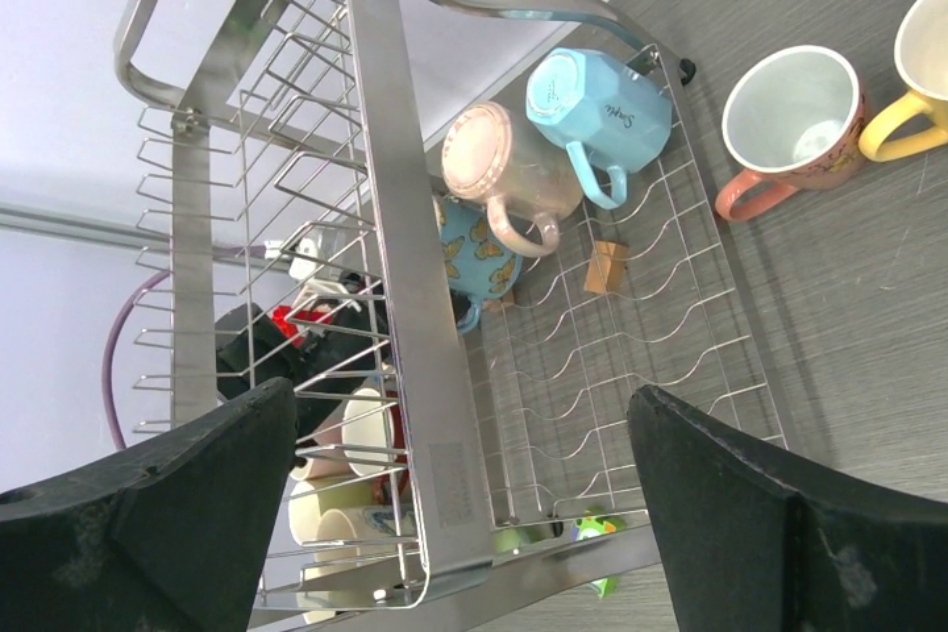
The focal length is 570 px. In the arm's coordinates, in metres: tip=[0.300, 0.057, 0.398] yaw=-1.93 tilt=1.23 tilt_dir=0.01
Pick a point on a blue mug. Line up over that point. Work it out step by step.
Blue mug: at (597, 108)
Going straight down, the gripper lands at: (848, 418)
Gap right in the image ≈ -0.104 m
Gap up in the image ≈ 0.231 m
Image right, in the arm's axes = (cos(yaw), sin(yaw)) = (cos(-1.93), sin(-1.93)) = (-0.352, -0.936)
Image up, in the arm's axes = (-sin(yaw), cos(yaw)) = (0.936, -0.352)
Move = gap right × image right + gap up × image up = -0.104 × (-0.352, -0.936) + 0.231 × (0.936, -0.352) = (0.253, 0.016) m
Goal = tip + move = (0.300, 0.057) + (0.253, 0.016) = (0.553, 0.073) m
Distance to move = √(0.253² + 0.016²) = 0.254 m
Lined up before moving (within 0.02 m)? 0.254 ≥ 0.02, so no
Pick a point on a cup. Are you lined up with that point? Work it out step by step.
Cup: at (794, 112)
Going straight down, the gripper lands at: (848, 418)
Gap right in the image ≈ 0.004 m
Gap up in the image ≈ 0.223 m
Image right, in the arm's axes = (cos(yaw), sin(yaw)) = (cos(-1.93), sin(-1.93)) = (-0.352, -0.936)
Image up, in the arm's axes = (-sin(yaw), cos(yaw)) = (0.936, -0.352)
Move = gap right × image right + gap up × image up = 0.004 × (-0.352, -0.936) + 0.223 × (0.936, -0.352) = (0.207, -0.082) m
Goal = tip + move = (0.300, 0.057) + (0.207, -0.082) = (0.507, -0.025) m
Distance to move = √(0.207² + (-0.082)²) = 0.223 m
Lined up (within 0.02 m)? 0.223 ≥ 0.02, so no
